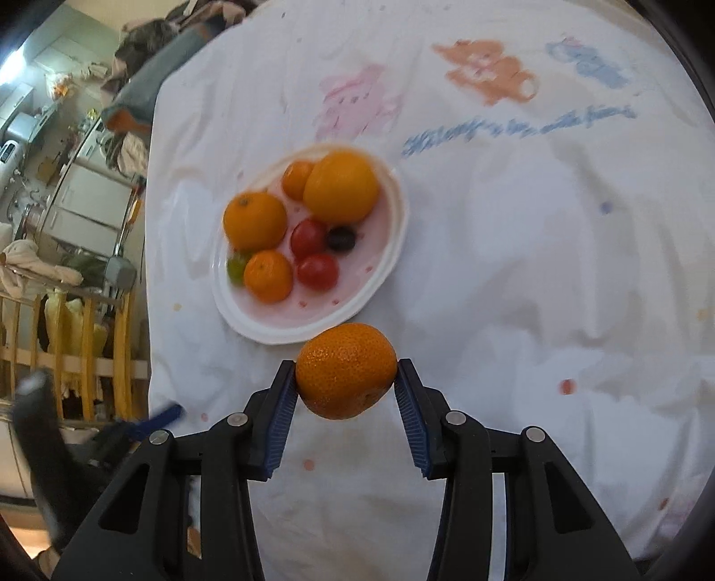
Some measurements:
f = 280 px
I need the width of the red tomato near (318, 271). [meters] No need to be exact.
Approximately 0.03 m.
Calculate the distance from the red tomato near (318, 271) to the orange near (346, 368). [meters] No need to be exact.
roughly 0.12 m
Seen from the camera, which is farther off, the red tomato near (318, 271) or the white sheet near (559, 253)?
The red tomato is the more distant one.
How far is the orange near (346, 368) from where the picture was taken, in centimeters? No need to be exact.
Estimated at 11 cm.
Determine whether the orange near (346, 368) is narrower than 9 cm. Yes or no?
Yes
